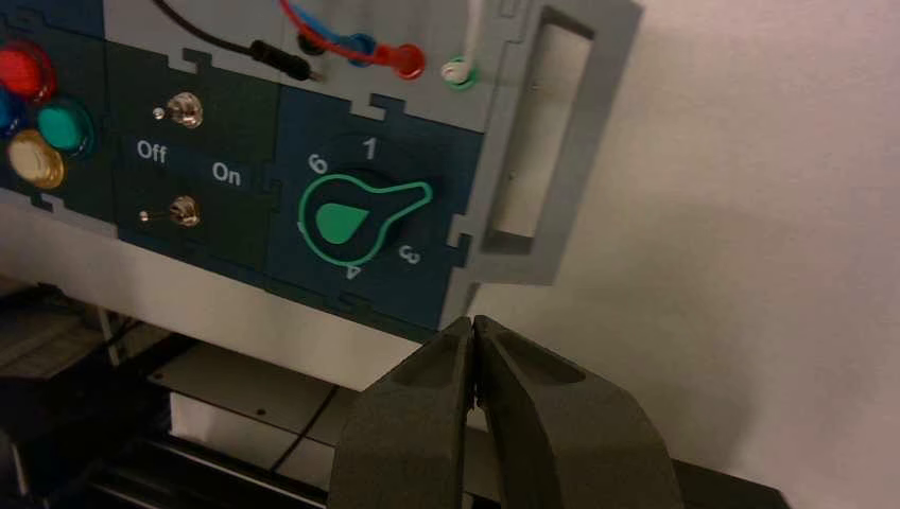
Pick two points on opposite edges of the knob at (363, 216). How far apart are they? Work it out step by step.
True size: about 3.7 cm
Edge pixels: (359, 264), (367, 183)
Apparent size = sqrt((367 - 359)^2 + (264 - 183)^2) = 81 px
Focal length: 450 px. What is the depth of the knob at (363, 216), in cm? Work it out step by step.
Depth = focal length * true size / apparent size = 450 * 3.7 / 81 = 20.6 cm
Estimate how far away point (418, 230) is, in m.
0.21
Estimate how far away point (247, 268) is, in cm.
24.6
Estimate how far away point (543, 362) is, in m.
0.10
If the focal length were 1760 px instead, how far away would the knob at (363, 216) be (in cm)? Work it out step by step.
Depth = focal length * true size / apparent size = 1760 * 3.7 / 81 = 80.4 cm
